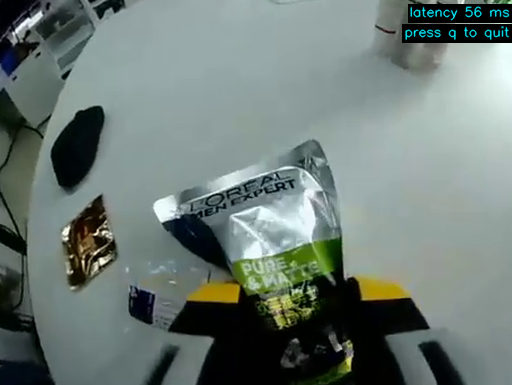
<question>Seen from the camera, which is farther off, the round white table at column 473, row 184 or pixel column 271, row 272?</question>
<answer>the round white table at column 473, row 184</answer>
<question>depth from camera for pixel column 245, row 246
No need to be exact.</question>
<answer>around 11 centimetres</answer>
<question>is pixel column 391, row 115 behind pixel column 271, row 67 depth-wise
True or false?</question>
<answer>false</answer>
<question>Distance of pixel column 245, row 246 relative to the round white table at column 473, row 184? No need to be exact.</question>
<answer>around 18 centimetres</answer>
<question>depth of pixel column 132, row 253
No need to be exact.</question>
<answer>around 15 centimetres</answer>
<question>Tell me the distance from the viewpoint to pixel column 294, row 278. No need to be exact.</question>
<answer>around 10 centimetres</answer>
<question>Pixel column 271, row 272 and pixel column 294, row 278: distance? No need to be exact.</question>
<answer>around 1 centimetre</answer>
